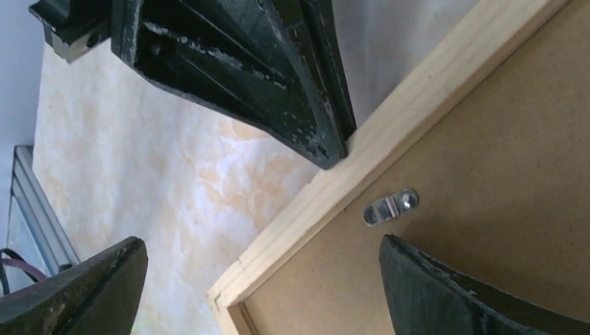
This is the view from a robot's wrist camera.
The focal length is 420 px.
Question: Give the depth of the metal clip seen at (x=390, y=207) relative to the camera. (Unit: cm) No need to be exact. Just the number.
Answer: 15

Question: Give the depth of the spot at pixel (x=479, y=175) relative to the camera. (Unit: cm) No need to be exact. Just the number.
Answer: 13

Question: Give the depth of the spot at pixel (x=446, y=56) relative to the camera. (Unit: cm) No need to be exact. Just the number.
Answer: 13

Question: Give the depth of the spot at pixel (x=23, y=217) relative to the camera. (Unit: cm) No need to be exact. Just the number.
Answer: 51

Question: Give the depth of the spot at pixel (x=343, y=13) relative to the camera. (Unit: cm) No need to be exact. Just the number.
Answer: 17

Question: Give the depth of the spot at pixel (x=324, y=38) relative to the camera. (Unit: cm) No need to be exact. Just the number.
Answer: 13

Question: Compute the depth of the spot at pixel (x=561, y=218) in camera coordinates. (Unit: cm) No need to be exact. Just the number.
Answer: 12

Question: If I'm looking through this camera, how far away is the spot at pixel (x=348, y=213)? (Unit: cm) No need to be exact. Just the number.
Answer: 16

